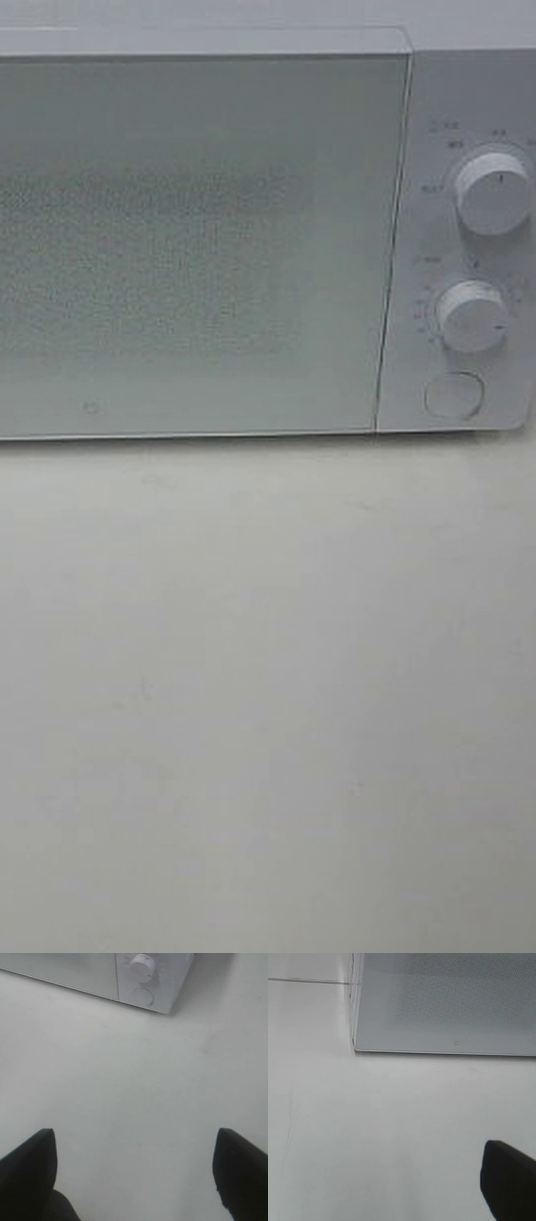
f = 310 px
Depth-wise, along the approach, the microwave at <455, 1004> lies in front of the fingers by 39.1 centimetres.
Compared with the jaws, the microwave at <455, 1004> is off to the right.
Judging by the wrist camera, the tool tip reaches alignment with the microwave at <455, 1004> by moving up.
